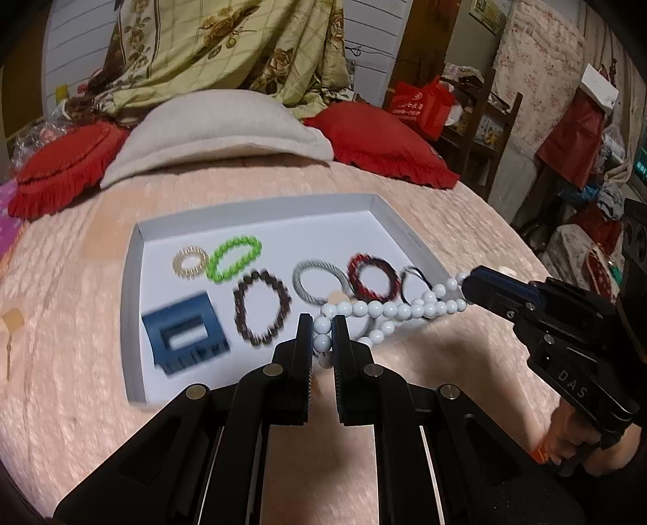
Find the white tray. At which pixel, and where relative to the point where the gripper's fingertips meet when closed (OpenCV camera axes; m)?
[133,258], offset (-0.198, -0.041, 0.080)

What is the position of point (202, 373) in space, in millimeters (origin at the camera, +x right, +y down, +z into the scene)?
(-96, 89, 173)

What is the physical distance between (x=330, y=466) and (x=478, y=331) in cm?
23.0

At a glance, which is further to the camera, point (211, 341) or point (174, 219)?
point (174, 219)

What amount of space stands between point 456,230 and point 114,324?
519mm

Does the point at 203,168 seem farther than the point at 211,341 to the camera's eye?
Yes

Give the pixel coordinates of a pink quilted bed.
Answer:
(73, 323)

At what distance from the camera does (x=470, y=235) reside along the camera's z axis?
406 millimetres

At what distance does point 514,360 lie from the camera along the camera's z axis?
0.756 feet

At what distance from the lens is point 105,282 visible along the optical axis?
200 mm

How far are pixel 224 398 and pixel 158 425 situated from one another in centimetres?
2.5

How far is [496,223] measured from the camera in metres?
0.479

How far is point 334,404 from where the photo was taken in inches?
7.08

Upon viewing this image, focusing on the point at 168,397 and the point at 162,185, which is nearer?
the point at 168,397

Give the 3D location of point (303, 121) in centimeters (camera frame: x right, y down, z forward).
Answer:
(-4.7, -41.2, 63.2)

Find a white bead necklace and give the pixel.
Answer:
(398, 309)

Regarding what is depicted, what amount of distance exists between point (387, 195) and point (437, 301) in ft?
1.041

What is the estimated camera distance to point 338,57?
749 mm

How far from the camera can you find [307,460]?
0.471ft

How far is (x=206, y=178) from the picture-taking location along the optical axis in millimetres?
360
